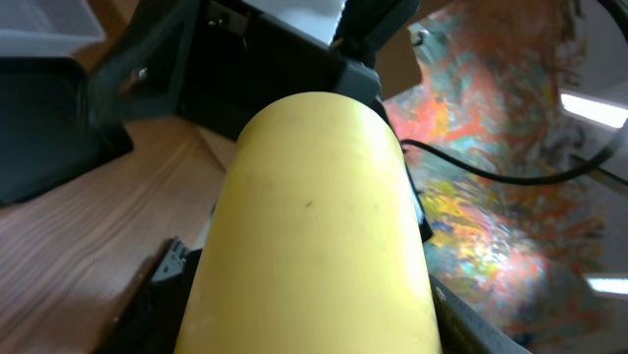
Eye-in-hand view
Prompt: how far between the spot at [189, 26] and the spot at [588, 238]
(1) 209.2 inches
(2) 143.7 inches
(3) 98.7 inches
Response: 2

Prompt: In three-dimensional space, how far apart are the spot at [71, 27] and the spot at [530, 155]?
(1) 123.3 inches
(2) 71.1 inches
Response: 1

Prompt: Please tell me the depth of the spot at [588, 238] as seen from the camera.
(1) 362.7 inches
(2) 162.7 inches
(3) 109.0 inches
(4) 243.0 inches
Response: 3

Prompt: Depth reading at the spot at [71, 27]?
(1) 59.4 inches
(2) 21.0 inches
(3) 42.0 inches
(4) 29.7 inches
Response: 2

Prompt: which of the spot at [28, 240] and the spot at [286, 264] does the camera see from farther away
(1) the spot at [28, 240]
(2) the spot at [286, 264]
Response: 1

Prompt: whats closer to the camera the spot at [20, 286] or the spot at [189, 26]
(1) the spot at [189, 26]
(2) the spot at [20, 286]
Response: 1

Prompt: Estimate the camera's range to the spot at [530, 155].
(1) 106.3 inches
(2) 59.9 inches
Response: 1

